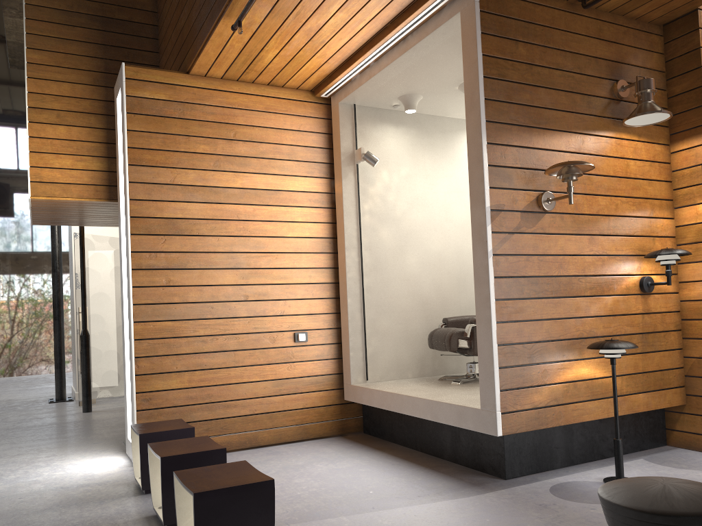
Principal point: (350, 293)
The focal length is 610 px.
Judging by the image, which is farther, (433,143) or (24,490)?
(433,143)

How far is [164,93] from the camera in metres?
4.79

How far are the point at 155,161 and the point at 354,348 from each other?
2.23m

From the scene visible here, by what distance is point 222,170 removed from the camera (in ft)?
16.3

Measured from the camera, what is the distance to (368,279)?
5.34 meters

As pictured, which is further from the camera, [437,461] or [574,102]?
[437,461]

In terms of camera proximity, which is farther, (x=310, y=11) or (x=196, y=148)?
(x=196, y=148)

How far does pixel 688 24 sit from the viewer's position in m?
4.25

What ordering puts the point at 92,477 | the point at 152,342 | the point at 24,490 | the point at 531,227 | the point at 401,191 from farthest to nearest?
1. the point at 401,191
2. the point at 152,342
3. the point at 92,477
4. the point at 24,490
5. the point at 531,227

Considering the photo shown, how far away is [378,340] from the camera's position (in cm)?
536

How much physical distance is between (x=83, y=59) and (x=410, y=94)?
10.0 ft

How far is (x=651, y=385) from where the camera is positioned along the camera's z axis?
418 centimetres

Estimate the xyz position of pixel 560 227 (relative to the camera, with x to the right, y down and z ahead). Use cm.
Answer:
(133, -42, 386)

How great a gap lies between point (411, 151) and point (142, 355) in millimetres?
2961

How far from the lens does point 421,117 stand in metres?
5.68

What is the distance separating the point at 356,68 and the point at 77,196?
2810mm

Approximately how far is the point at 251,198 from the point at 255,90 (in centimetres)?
92

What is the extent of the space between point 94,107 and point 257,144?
1.76 m

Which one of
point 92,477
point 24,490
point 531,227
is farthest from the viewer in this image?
point 92,477

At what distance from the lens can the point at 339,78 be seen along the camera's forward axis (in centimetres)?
496

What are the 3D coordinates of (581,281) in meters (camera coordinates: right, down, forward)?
(1.49, -0.08, 3.92)

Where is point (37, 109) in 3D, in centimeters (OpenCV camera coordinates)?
(-281, -164, 544)

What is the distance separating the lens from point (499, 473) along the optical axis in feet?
12.6
